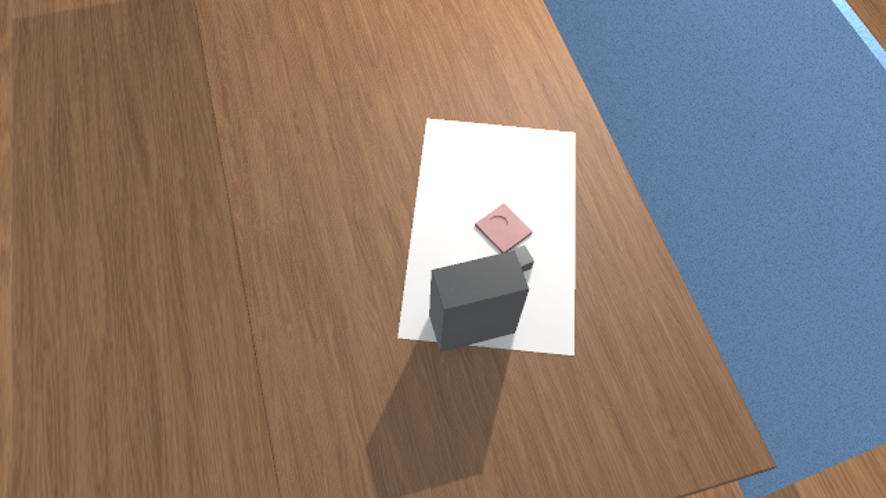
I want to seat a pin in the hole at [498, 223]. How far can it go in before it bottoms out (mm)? 3
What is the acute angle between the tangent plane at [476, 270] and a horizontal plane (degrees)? 0
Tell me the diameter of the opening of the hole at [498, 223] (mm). 36
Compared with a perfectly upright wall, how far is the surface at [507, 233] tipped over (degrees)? 85
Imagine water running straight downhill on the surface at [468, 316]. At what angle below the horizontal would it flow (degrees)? 90
